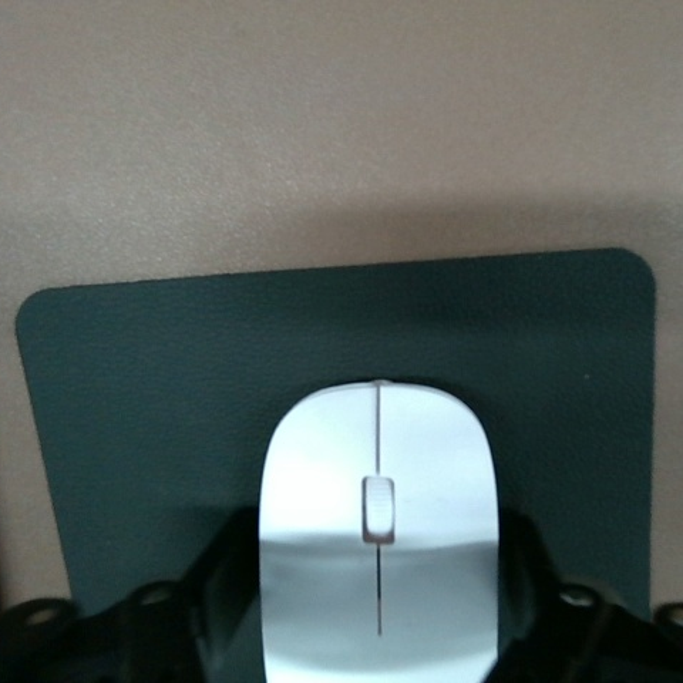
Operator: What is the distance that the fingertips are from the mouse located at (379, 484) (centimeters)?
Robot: ~4.3 cm
